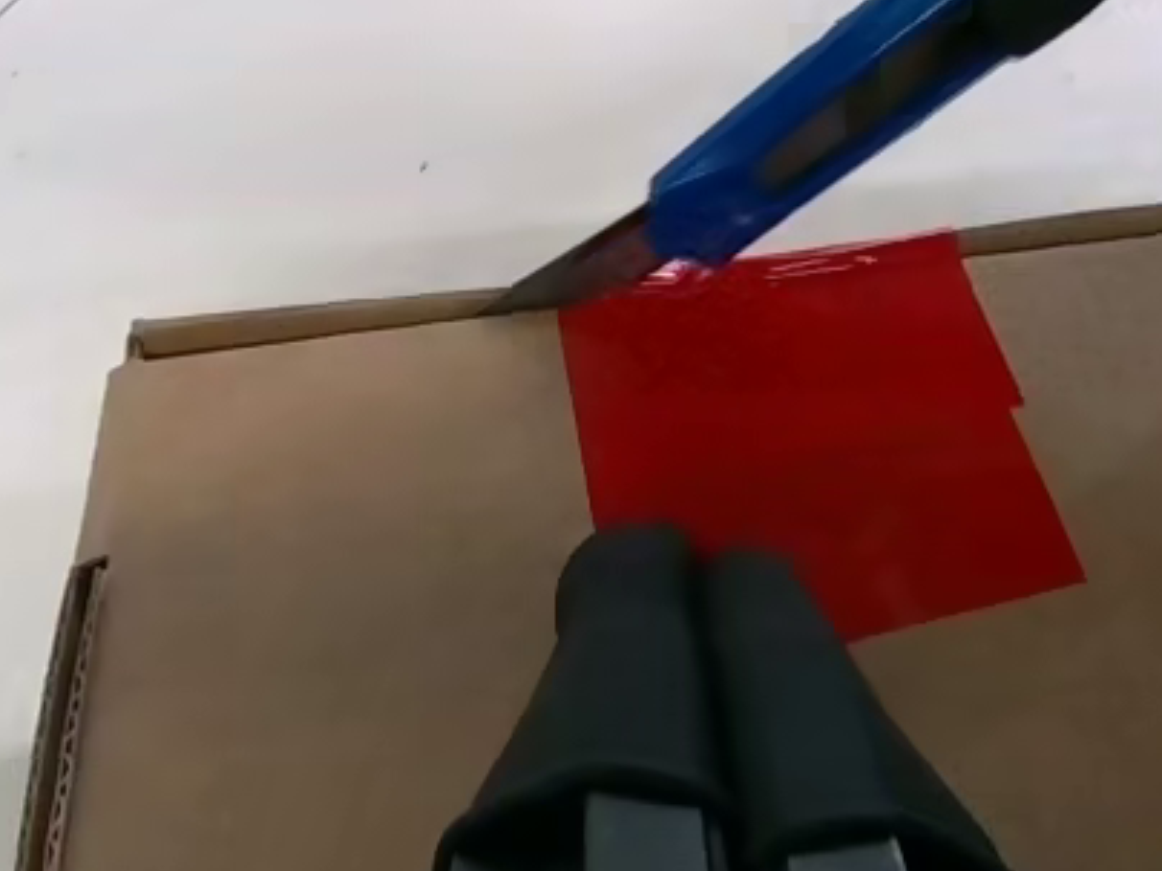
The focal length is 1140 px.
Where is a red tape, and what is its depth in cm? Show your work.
Location: (821, 429)
Opposite edges: (590, 500), (1020, 392)
Size in the image = √((1020 − 590)² + (500 − 392)²) = 443 px
Actual size ≈ 4.9 cm
Distance = focal length × actual size / size in the image = 1140 × 4.9 / 443 = 12.6 cm
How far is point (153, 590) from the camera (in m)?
0.115
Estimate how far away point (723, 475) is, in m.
0.121
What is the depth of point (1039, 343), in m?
0.129
